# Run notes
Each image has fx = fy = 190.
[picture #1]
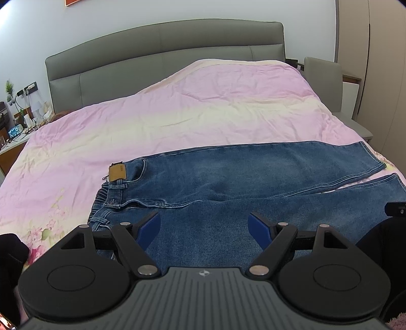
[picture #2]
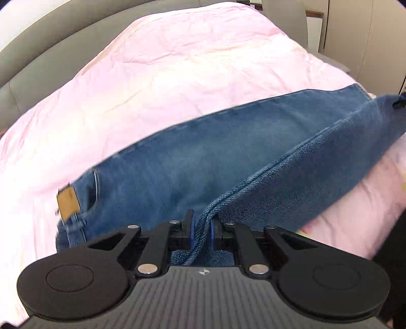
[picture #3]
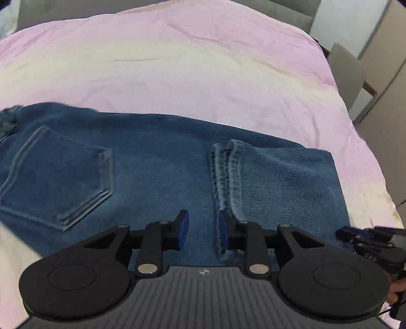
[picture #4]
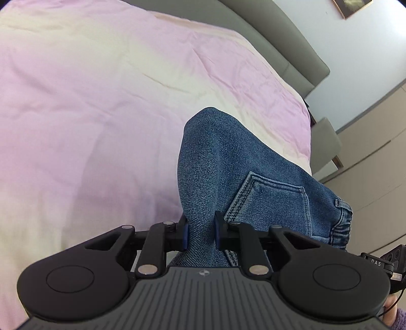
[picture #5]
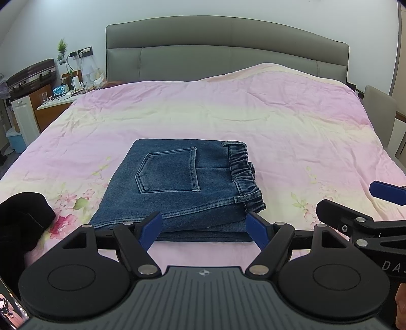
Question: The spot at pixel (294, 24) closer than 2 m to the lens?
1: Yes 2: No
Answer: 1: Yes

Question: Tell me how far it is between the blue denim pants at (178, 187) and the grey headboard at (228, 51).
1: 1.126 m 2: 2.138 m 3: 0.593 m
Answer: 1: 1.126 m

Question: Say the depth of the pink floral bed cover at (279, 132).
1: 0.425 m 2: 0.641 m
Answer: 2: 0.641 m

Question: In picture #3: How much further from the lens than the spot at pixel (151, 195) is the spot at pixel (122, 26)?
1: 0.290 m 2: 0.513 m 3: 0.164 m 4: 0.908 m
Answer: 1: 0.290 m

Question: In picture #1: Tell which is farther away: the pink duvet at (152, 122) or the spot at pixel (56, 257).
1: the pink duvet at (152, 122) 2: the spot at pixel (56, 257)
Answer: 1: the pink duvet at (152, 122)

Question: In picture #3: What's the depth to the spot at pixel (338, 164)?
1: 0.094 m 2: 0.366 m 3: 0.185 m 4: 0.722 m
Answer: 2: 0.366 m

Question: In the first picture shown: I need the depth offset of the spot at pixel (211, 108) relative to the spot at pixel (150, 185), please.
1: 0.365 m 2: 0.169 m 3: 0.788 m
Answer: 1: 0.365 m

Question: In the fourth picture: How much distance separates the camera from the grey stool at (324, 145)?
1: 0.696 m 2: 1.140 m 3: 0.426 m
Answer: 2: 1.140 m

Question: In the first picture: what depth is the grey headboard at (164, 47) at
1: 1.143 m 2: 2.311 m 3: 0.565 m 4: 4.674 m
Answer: 1: 1.143 m

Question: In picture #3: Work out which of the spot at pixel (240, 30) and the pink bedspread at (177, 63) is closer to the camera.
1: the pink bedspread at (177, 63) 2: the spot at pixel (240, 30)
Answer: 1: the pink bedspread at (177, 63)

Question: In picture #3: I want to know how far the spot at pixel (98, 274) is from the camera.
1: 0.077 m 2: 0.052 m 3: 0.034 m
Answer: 2: 0.052 m

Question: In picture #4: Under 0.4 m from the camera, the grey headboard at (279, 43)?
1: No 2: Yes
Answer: 1: No

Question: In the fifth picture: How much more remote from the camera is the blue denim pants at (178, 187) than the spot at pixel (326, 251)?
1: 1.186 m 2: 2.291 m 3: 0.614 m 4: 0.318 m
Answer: 4: 0.318 m

